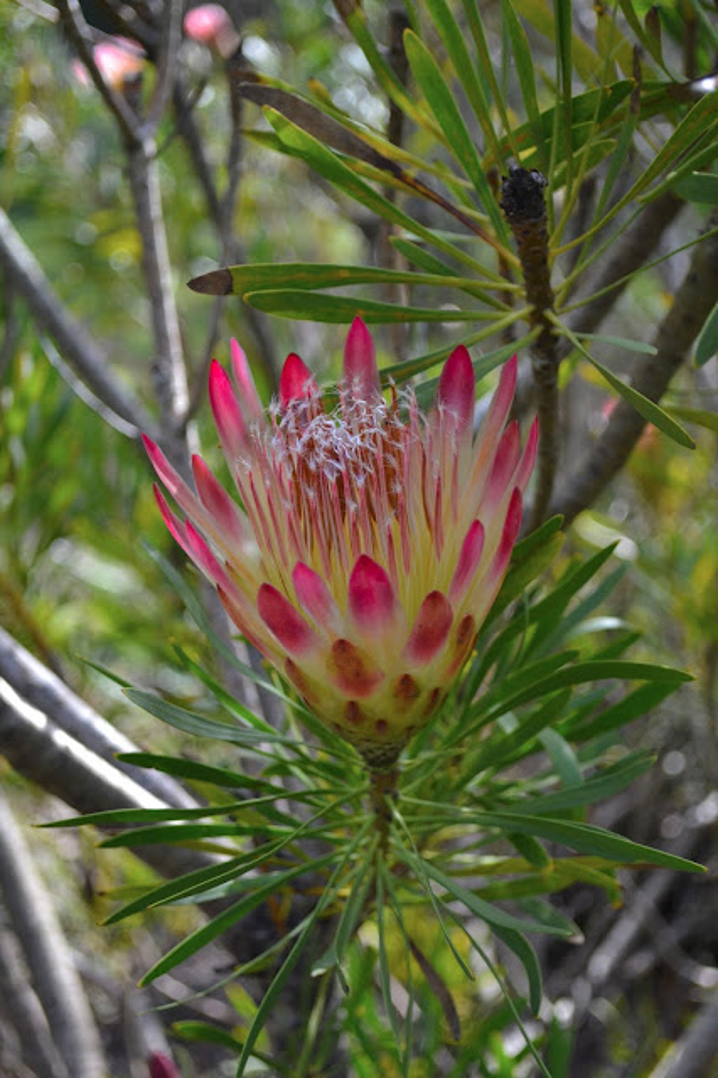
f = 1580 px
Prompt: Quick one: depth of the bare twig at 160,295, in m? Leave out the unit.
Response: 0.647

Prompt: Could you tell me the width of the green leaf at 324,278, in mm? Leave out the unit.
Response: 6

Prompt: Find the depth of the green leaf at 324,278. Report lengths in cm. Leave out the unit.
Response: 43.4

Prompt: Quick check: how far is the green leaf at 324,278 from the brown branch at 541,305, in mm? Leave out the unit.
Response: 60

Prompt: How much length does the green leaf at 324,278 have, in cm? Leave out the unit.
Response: 7.7

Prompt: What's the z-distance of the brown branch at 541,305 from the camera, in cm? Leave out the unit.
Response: 43.5

